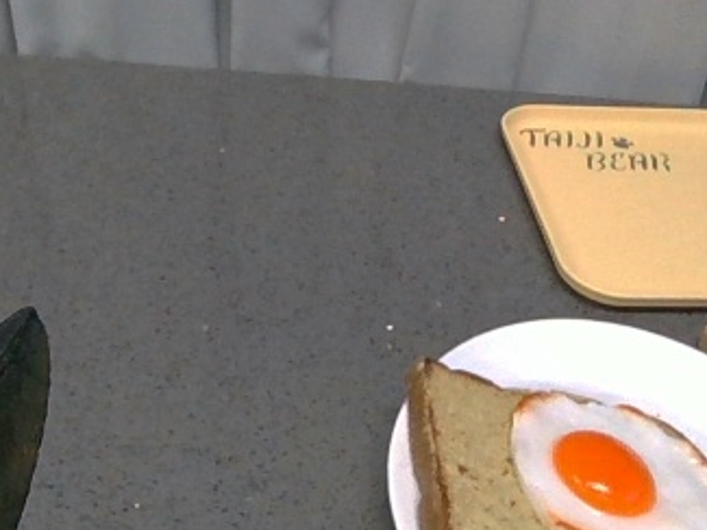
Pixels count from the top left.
Of the two, point (183, 129) and the point at pixel (590, 518), which one is farther back? Answer in JSON.
=> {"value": "point (183, 129)"}
Depth reading at point (127, 442), in metres? Answer in JSON.
=> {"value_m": 0.417}
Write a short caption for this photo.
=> Fried egg on bread beside a tan tray
I need to know if point (227, 478) is closer than 0.22 meters to the camera. Answer in JSON.
=> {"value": false}
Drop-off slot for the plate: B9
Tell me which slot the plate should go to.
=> The plate should go to slot B9.
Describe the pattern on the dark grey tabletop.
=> Fine speckles
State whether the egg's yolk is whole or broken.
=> Whole
Give me the range from the camera to point (1, 140). I need it in metres. Answer in JSON.
=> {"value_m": 0.628}
